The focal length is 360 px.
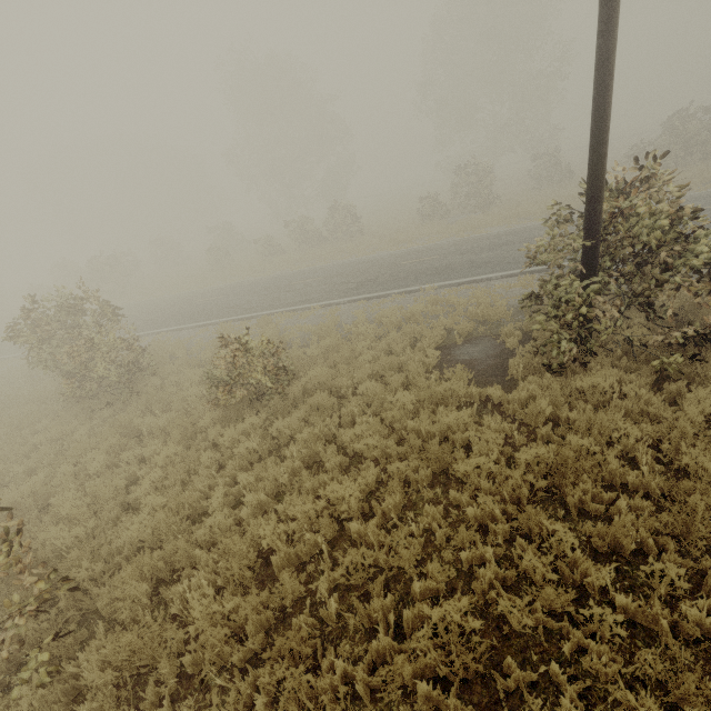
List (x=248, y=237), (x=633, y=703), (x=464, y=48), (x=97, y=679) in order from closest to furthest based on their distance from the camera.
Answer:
(x=633, y=703)
(x=97, y=679)
(x=464, y=48)
(x=248, y=237)

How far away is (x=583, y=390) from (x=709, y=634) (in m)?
4.13

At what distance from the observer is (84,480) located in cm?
774

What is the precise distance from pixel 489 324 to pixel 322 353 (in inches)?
191

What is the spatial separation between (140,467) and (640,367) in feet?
35.0

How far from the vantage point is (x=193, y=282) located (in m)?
26.2

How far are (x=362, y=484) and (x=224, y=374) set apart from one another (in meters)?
4.12

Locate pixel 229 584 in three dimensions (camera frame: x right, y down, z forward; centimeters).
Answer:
(-179, 326, 505)

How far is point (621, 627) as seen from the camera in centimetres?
372

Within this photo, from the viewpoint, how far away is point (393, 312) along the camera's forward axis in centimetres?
1180

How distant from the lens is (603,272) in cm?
678

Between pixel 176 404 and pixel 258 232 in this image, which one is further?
pixel 258 232

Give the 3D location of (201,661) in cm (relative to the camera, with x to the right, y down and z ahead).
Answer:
(-184, 366, 425)

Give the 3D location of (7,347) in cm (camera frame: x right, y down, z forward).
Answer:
(-2068, -49, 2111)

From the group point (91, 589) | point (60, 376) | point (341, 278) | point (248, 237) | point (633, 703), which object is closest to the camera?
point (633, 703)

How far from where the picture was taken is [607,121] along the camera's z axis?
545 centimetres

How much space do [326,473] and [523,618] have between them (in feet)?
11.1

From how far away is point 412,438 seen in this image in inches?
244

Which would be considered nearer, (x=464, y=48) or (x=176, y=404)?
(x=176, y=404)

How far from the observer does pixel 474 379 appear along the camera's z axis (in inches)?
323

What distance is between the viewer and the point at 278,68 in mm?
34031

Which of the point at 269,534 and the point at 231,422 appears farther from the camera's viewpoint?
the point at 231,422
